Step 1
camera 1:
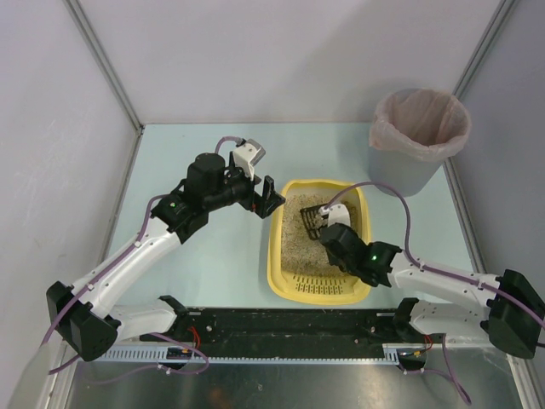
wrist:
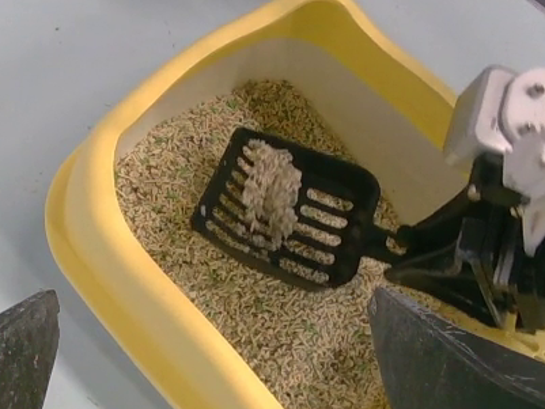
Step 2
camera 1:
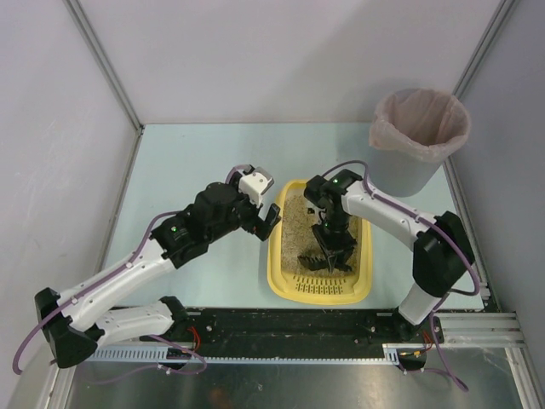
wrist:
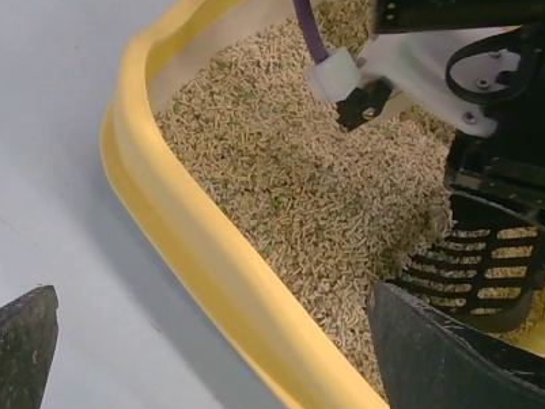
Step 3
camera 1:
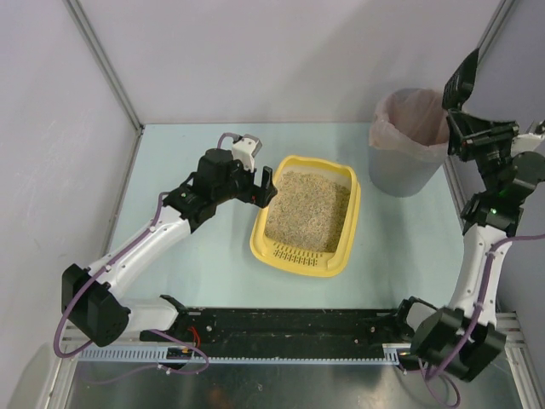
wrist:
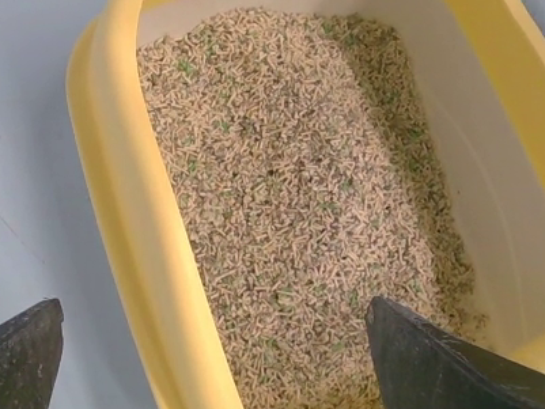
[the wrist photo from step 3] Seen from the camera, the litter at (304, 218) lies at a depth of 0.371 m.
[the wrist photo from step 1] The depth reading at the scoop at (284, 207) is 0.377 m.
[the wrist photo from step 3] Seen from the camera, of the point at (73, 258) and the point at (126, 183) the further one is the point at (73, 258).
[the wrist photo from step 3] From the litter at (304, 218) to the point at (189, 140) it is 0.097 m.
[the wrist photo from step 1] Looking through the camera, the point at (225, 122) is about 0.438 m away.
